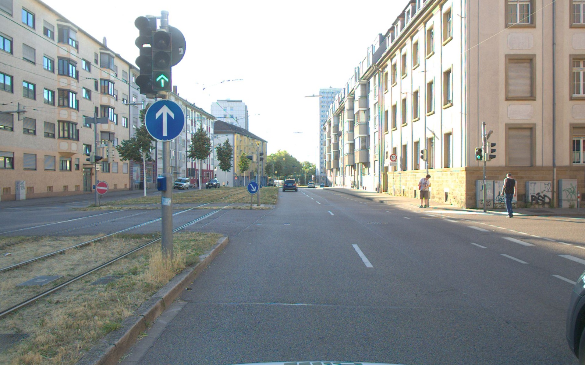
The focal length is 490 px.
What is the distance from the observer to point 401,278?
767cm

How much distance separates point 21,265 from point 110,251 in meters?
2.13

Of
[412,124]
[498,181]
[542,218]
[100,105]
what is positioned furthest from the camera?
[100,105]

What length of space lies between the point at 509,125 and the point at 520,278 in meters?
19.4

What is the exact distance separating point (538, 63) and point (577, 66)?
2109mm

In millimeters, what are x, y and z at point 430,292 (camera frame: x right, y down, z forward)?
(1835, 1497, 6806)

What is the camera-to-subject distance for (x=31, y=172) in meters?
39.9

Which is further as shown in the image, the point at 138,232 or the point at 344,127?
the point at 344,127

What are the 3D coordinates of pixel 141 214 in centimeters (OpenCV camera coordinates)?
(-639, 138, 2015)

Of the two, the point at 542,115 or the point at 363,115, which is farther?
the point at 363,115

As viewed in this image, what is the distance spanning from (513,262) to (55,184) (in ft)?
141

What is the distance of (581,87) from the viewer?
25509mm

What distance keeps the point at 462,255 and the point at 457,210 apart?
48.1 ft

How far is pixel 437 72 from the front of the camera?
97.7ft

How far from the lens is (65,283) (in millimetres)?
6824

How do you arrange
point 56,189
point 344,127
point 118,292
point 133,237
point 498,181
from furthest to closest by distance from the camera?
point 344,127 → point 56,189 → point 498,181 → point 133,237 → point 118,292

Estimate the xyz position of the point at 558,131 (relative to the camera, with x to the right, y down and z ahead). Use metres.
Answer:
(13.37, -2.36, 25.21)

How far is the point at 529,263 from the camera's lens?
9141 mm

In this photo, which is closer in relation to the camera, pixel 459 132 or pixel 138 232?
pixel 138 232

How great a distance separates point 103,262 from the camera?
889 cm

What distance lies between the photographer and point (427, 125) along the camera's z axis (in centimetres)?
3179

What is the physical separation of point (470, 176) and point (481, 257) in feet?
53.3

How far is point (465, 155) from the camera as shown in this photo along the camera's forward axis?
83.3ft
